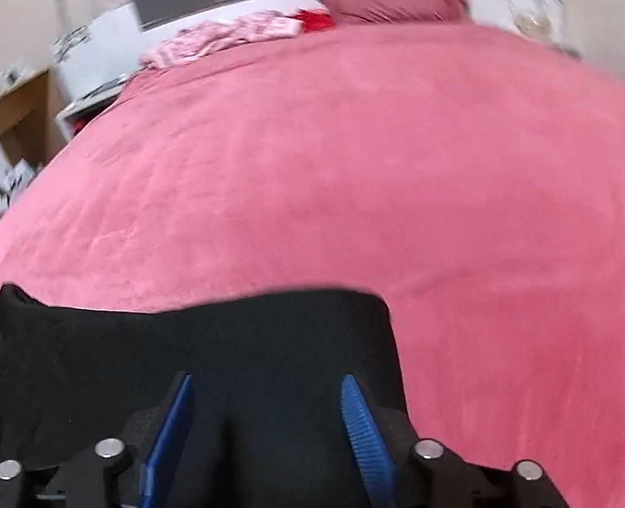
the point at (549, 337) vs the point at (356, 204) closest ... the point at (549, 337)
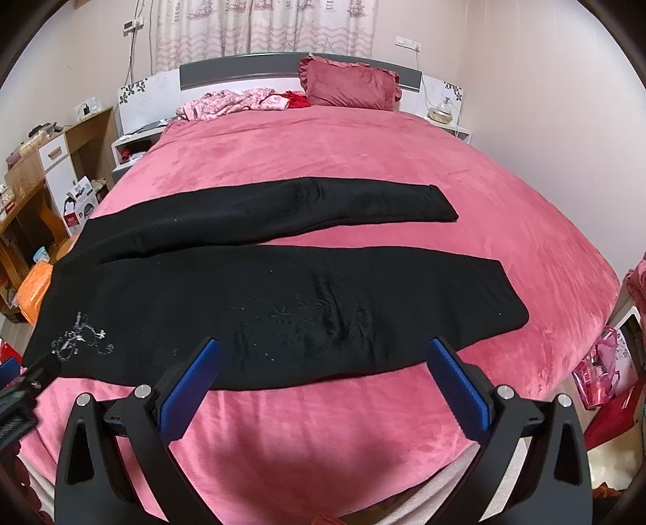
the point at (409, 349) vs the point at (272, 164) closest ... the point at (409, 349)
